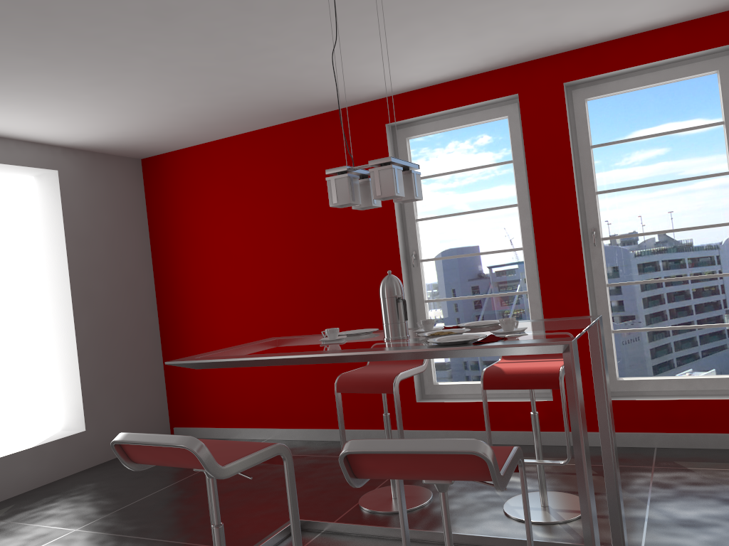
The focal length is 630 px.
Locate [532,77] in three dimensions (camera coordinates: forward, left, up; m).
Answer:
(4.24, -1.13, 1.31)

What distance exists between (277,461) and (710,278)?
306cm

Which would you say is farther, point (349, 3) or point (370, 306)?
point (370, 306)

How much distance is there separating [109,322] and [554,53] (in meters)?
4.08

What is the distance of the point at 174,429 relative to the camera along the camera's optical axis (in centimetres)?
580

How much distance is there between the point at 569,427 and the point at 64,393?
3.93 m

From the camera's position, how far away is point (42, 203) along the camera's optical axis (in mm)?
5170

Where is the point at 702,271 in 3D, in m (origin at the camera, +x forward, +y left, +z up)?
(3.95, -2.11, 0.01)

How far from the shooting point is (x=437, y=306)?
4.75m

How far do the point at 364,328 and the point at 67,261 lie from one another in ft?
8.02

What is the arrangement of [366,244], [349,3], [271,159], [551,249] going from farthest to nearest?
[271,159]
[366,244]
[551,249]
[349,3]

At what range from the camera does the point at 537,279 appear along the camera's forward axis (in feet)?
14.4

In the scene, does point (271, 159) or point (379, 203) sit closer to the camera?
point (379, 203)

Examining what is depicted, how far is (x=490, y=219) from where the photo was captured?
454 cm

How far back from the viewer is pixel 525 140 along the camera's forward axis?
428cm

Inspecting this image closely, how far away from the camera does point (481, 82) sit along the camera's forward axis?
4.40m

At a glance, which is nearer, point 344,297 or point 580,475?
point 580,475

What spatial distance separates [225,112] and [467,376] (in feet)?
8.69

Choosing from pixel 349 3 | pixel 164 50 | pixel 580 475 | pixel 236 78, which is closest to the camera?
pixel 580 475

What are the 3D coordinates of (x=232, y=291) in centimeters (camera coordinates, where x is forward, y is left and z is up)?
(546, 114, -16)

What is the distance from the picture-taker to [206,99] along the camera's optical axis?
432cm

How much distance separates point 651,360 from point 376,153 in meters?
2.41

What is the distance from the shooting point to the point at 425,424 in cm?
470
